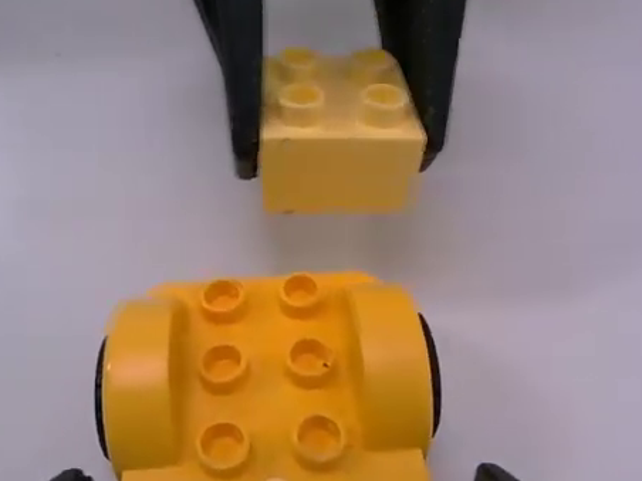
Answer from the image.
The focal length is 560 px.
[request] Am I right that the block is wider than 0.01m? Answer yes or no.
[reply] yes
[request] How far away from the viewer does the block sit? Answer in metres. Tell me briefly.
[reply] The estimated depth of the block from the camera is 0.110m.
